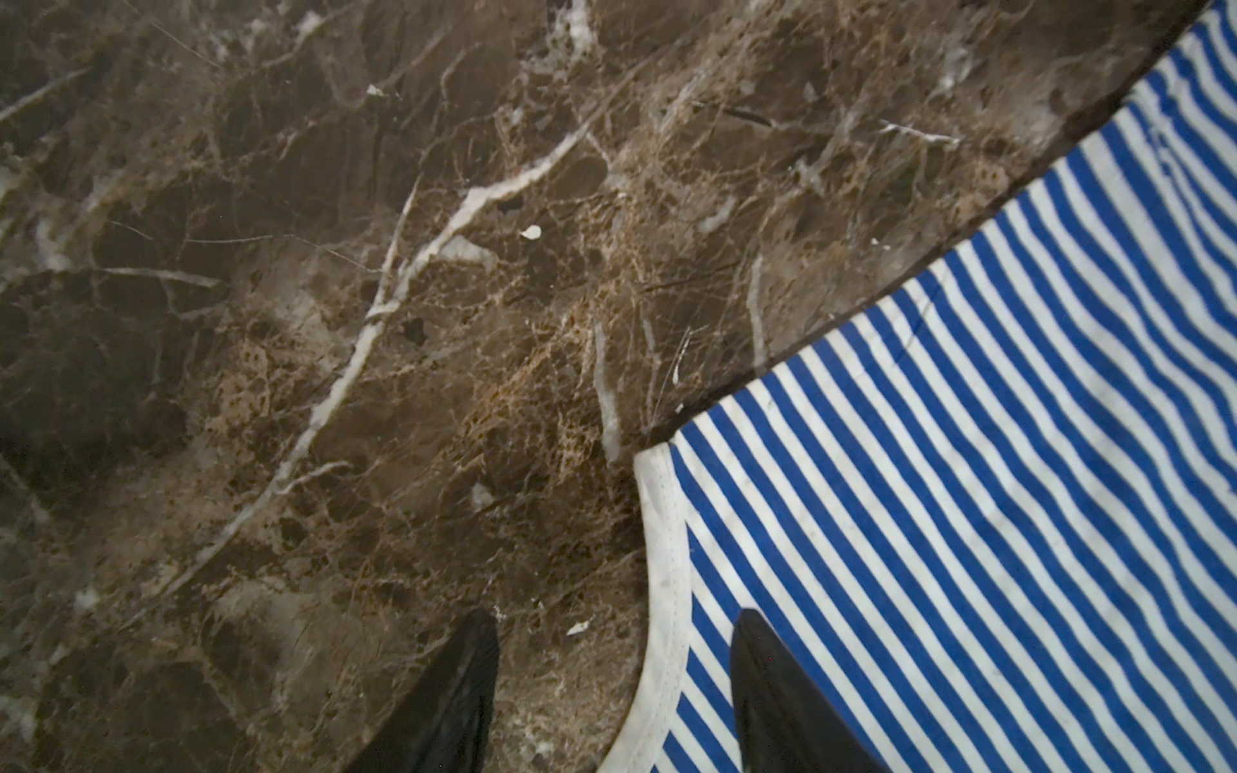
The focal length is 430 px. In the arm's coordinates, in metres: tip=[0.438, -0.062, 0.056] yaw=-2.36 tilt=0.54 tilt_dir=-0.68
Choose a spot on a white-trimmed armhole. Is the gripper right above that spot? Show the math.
White-trimmed armhole: pixel (663, 503)
Spot straight below the gripper: (622, 564)
Error right in the picture ≈ 0.013 m
Error up in the picture ≈ 0.020 m
Picture right, in the arm's axes = (cos(yaw), sin(yaw)) = (cos(-2.36), sin(-2.36)) = (-0.710, -0.704)
Picture up, in the arm's axes = (-sin(yaw), cos(yaw)) = (0.704, -0.710)
Move = error right × picture right + error up × picture up = 0.013 × (-0.710, -0.704) + 0.020 × (0.704, -0.710) = (0.005, -0.023) m
Target = tip + move = (0.438, -0.062) + (0.005, -0.023) = (0.443, -0.085) m
Length of the move = √(0.005² + (-0.023)²) = 0.024 m
Lined up (within 0.02 m)? 0.024 ≥ 0.02, so no
